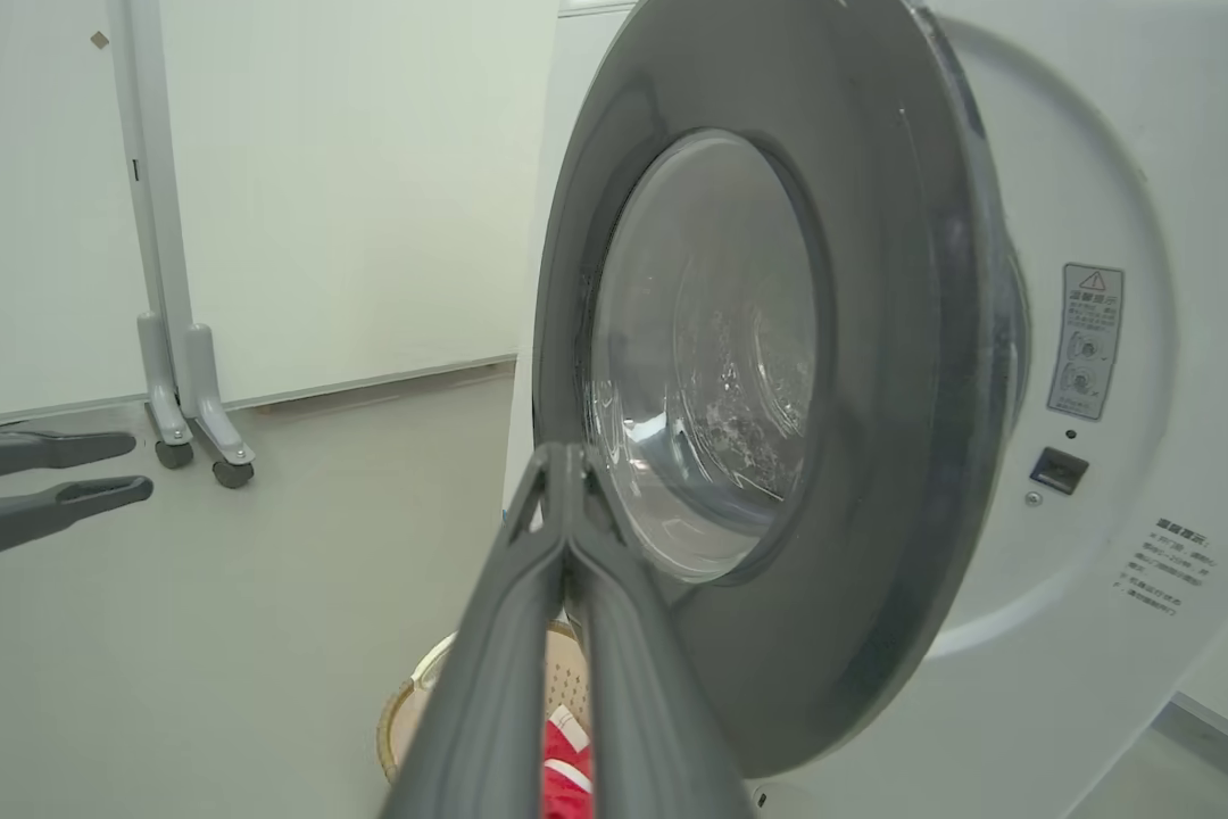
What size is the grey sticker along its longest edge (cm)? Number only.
7.7
